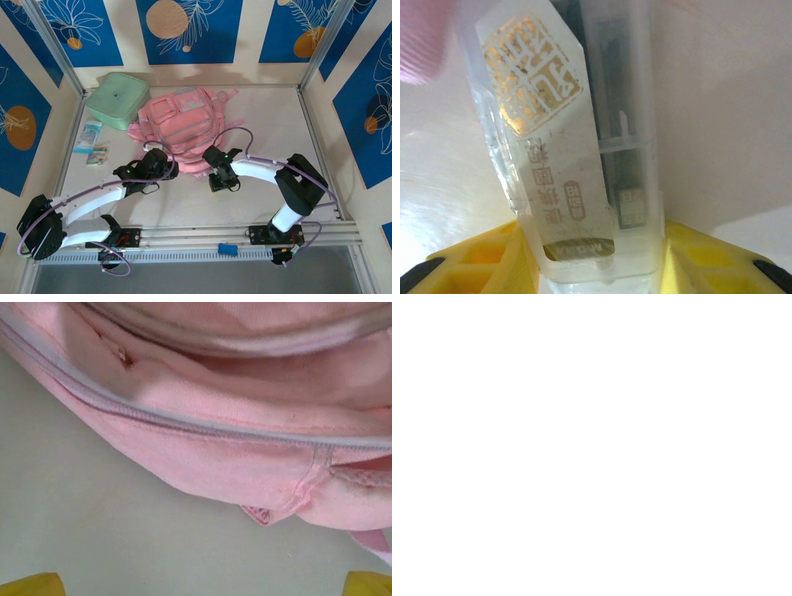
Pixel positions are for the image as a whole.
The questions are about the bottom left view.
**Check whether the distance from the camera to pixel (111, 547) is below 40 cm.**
yep

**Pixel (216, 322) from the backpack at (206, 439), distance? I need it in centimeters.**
4.1 cm

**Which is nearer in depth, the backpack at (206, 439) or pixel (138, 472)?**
the backpack at (206, 439)

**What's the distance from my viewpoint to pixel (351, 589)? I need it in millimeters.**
90 mm

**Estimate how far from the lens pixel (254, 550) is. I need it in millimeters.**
202 mm

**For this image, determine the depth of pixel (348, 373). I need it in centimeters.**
14.4 cm

